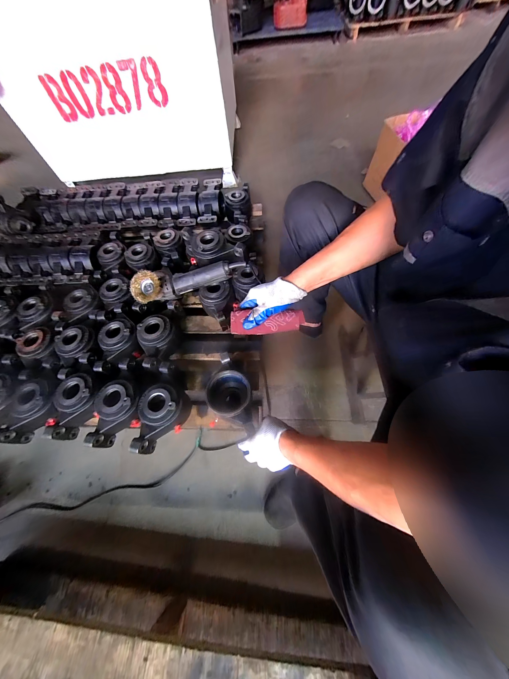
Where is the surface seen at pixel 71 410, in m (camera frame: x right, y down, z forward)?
(-0.473, 0.182, 0.560)

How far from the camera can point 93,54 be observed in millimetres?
847

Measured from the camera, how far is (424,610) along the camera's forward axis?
7.48 inches

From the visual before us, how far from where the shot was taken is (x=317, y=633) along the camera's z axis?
1.579ft

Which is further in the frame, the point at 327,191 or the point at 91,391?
the point at 91,391

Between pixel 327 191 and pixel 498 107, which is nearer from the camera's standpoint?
pixel 498 107

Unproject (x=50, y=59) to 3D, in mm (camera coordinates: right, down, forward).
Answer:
(-798, -1097, 850)

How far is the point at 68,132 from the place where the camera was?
1059 millimetres

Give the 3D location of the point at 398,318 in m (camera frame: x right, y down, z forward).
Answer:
(0.188, -0.027, 0.283)

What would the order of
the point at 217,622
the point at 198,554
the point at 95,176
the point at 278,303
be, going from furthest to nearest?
the point at 95,176
the point at 198,554
the point at 217,622
the point at 278,303

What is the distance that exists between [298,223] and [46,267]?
0.954m

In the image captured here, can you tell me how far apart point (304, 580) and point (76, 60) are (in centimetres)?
191.5

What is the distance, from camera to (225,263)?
25.60 inches

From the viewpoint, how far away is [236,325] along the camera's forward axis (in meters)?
0.464

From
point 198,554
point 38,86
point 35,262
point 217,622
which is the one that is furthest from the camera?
point 38,86

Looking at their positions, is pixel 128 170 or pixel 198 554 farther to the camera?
pixel 128 170

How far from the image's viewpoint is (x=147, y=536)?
24.53 inches

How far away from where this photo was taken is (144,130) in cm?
110.7

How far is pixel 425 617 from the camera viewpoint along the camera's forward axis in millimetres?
186

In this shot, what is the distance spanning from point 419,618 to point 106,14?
65.23 inches

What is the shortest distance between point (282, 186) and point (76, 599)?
70.46 inches

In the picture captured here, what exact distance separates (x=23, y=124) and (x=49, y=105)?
16.9 cm

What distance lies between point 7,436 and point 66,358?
22.4 centimetres
